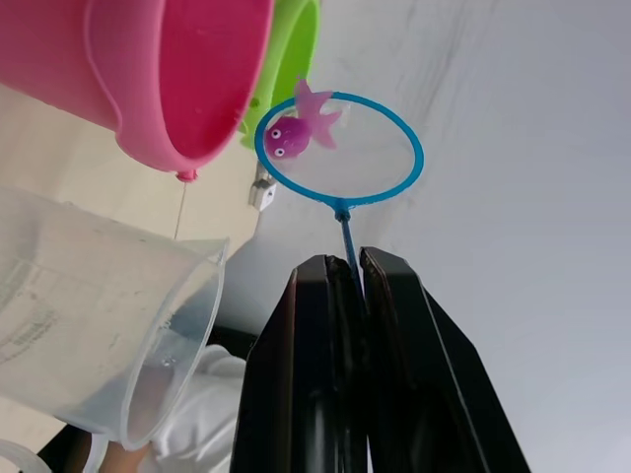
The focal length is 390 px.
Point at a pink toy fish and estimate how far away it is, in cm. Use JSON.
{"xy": [288, 137], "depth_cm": 16.7}
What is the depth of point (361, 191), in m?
0.161
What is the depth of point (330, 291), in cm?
7.3
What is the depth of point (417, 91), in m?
0.613
